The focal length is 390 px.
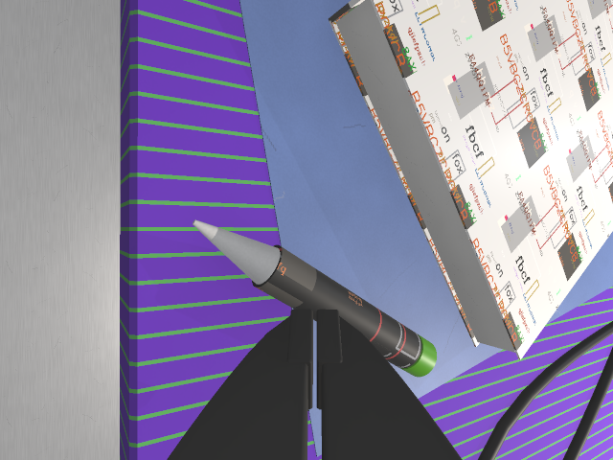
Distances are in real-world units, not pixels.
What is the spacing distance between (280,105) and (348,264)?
6.6cm

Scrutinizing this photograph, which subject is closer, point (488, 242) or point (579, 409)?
point (488, 242)

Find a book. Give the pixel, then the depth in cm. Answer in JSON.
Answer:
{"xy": [495, 143], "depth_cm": 16.9}

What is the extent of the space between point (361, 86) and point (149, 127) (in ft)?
0.279

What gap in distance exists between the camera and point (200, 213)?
128 millimetres

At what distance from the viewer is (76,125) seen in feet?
2.332

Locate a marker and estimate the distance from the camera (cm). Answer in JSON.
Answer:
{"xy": [322, 294], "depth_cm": 13.3}

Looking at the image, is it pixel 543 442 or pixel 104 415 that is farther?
pixel 104 415

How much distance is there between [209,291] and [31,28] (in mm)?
791

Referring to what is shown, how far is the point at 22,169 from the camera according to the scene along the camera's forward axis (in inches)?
26.39

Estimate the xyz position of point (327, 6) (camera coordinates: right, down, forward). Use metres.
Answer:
(0.008, -0.086, 0.152)

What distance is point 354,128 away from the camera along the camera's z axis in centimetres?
16.0

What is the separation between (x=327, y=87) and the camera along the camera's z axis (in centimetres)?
15.3

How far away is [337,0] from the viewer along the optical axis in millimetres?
155

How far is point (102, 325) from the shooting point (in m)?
0.733

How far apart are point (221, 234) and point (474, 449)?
176 mm

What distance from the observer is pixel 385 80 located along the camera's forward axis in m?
0.151

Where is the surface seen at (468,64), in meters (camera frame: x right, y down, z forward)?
(0.066, -0.067, 0.160)

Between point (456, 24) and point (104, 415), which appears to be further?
point (104, 415)
